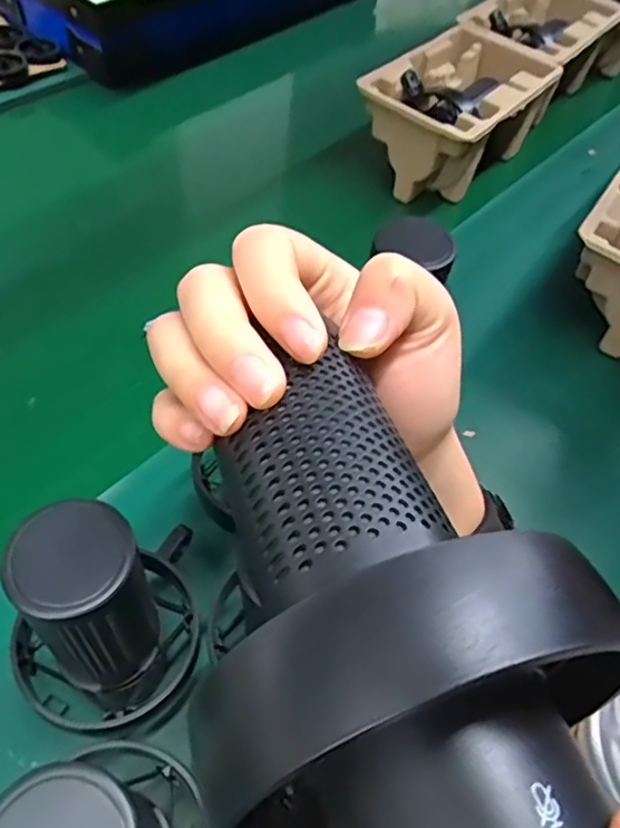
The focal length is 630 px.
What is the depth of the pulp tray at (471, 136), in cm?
74.2
